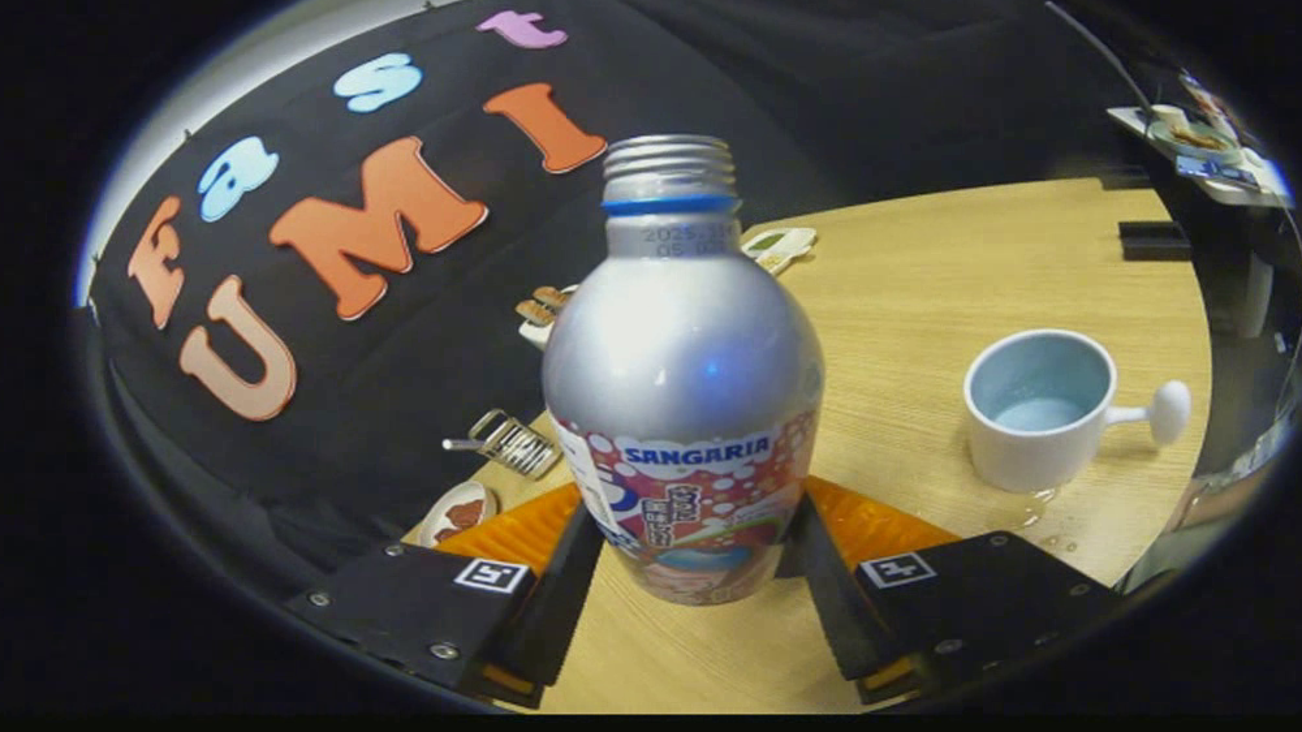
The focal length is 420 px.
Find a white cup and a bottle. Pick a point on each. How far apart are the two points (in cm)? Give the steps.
White cup: at (1014, 383), depth ≈ 17.1 cm
Bottle: at (685, 347), depth ≈ 7.3 cm
Offset across the image ≈ 18.2 cm
Depth offset = 17.1 − 7.3 = 9.8 cm
Total distance = √(offset across the image² + depth offset²) = √(18.2² + 9.8²) = 20.7 cm
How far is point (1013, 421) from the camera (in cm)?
16.7
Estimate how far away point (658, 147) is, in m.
0.075
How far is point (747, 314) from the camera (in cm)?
7.7
